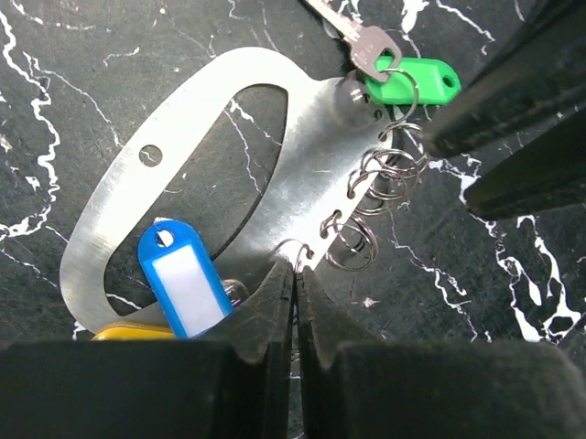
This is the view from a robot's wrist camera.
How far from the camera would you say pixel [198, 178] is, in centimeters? 14.8 cm
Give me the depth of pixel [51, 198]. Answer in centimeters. 13.4 cm
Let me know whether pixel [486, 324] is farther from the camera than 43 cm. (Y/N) N
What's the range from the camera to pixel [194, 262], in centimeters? 13.8 cm
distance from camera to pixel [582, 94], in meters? 0.060 m
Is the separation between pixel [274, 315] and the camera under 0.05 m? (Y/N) N
